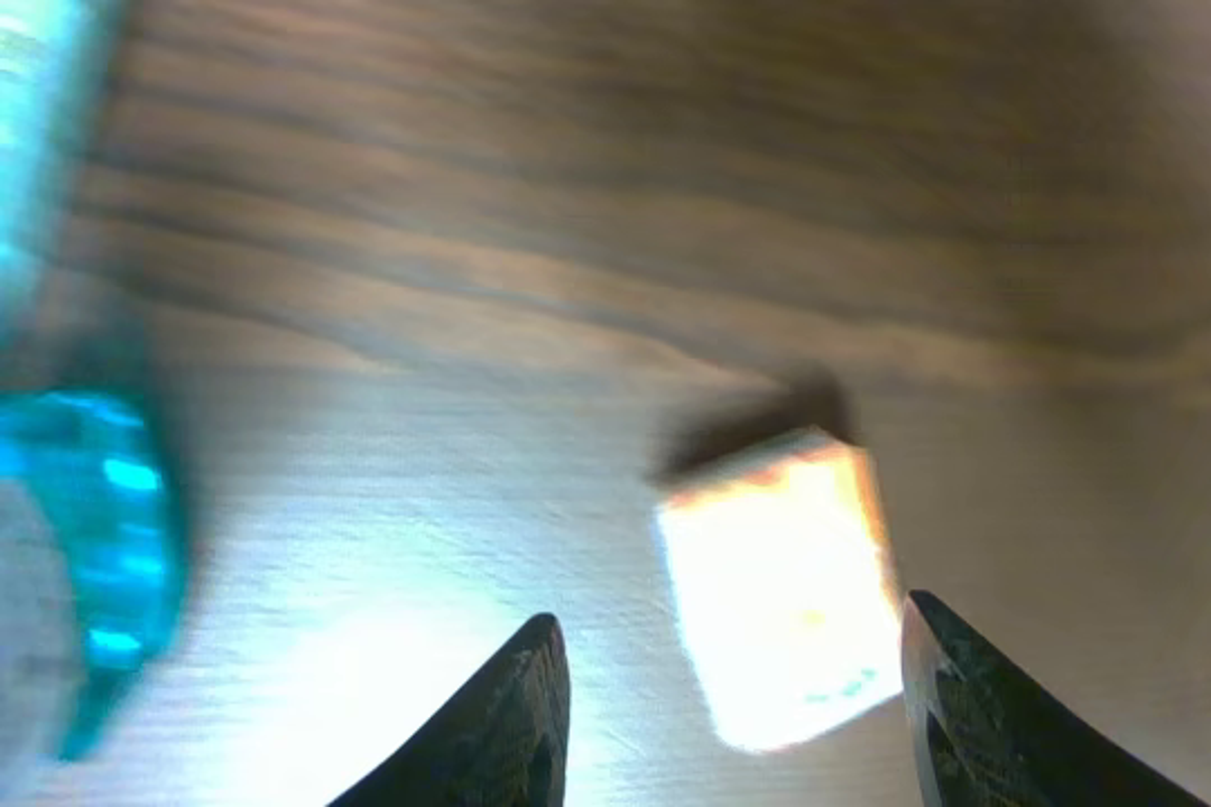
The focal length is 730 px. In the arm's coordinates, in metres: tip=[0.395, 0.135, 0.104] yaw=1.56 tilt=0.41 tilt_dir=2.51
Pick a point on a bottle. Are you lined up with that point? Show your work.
Bottle: pixel (66, 539)
Spot straight below the gripper: (614, 487)
Error right in the picture ≈ -0.128 m
Error up in the picture ≈ -0.005 m
Picture right, in the arm's axes = (cos(yaw), sin(yaw)) = (cos(1.56), sin(1.56)) = (0.011, 1.000)
Picture up, in the arm's axes = (-sin(yaw), cos(yaw)) = (-1.000, 0.011)
Move = error right * picture right + error up * picture up = -0.128 * (0.011, 1.000) + (-0.005) * (-1.000, 0.011) = (0.004, -0.128) m
Goal = tip + move = (0.395, 0.135) + (0.004, -0.128) = (0.399, 0.007) m
Distance to move = sqrt(0.004^2 + (-0.128)^2) = 0.128 m
Lined up (within 0.02 m)? 0.128 >= 0.02, so no
